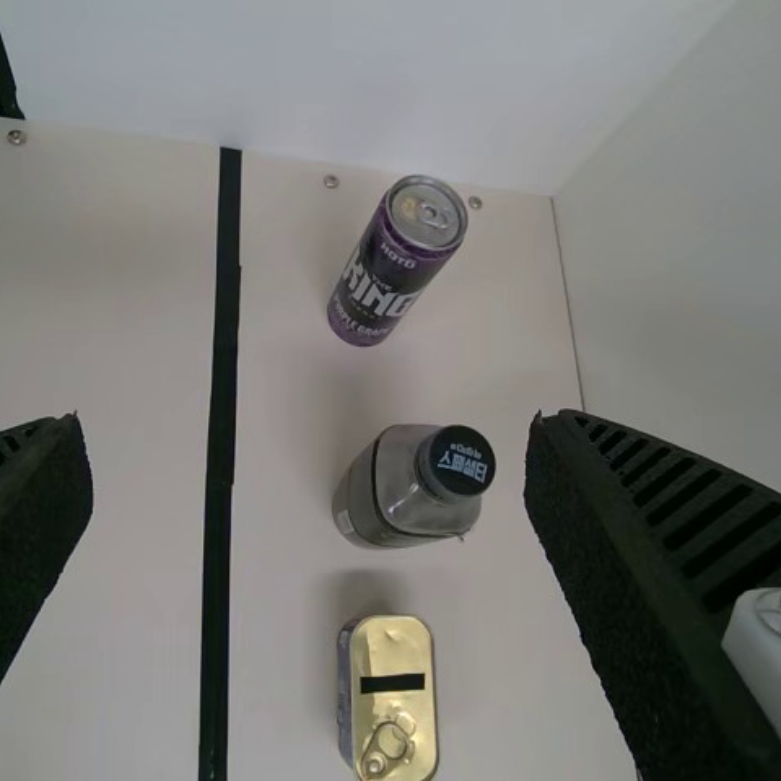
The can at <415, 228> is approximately 52 mm in width.
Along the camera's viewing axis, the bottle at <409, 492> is 348 mm out.
